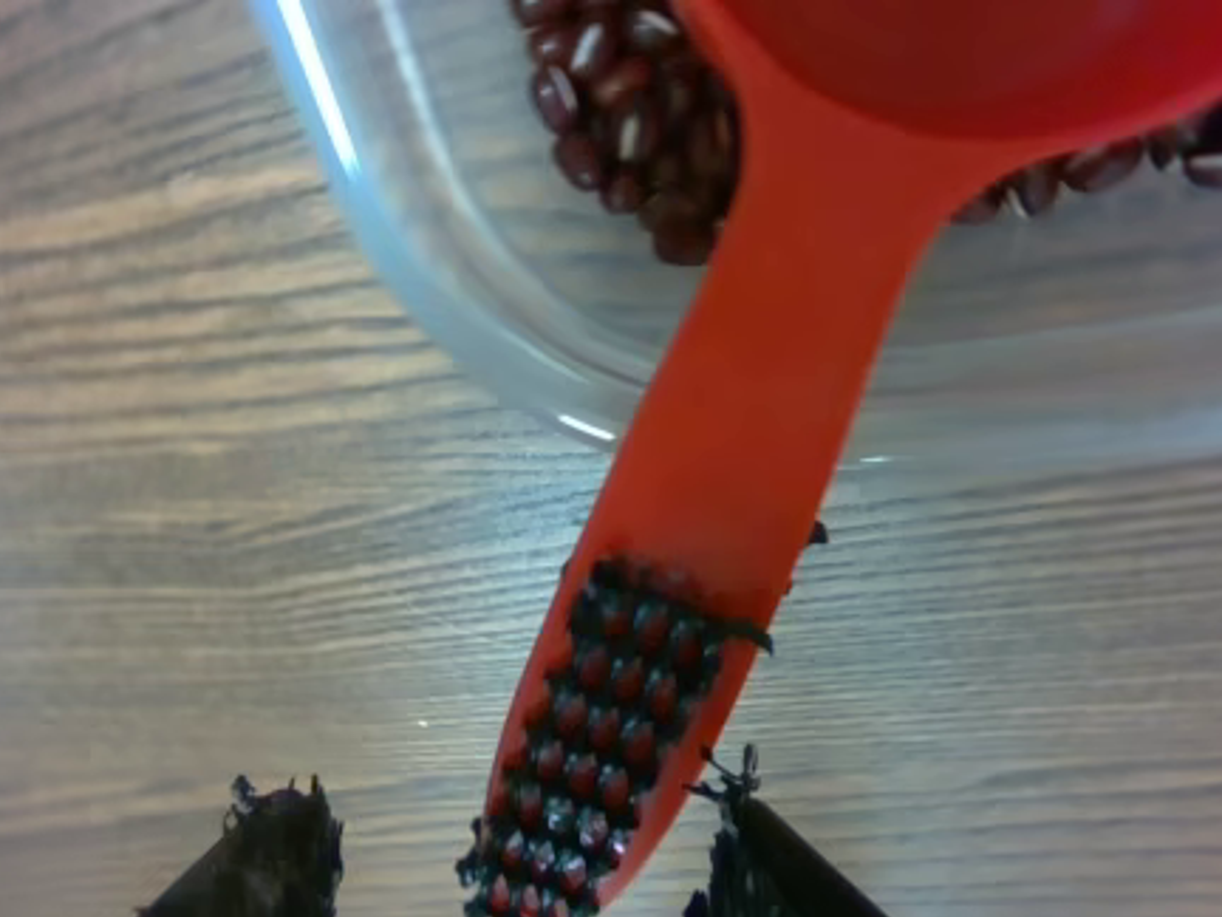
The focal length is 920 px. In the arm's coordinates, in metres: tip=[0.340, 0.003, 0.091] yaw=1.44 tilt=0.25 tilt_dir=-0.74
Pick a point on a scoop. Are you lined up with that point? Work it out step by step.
Scoop: at (708, 499)
Spot straight below the gripper: (533, 842)
Offset right in the picture ≈ 0.014 m
Offset up in the picture ≈ 0.034 m
Picture right, in the arm's axes = (cos(yaw), sin(yaw)) = (cos(1.44), sin(1.44)) = (0.130, 0.991)
Picture up, in the arm's axes = (-sin(yaw), cos(yaw)) = (-0.991, 0.130)
Move = offset right · picture right + offset up · picture up = 0.014 · (0.130, 0.991) + 0.034 · (-0.991, 0.130) = (-0.032, 0.018) m
Target = tip + move = (0.340, 0.003) + (-0.032, 0.018) = (0.308, 0.021) m
Distance to move = √((-0.032)² + 0.018²) = 0.037 m
Lined up (within 0.02 m)? 0.037 ≥ 0.02, so no
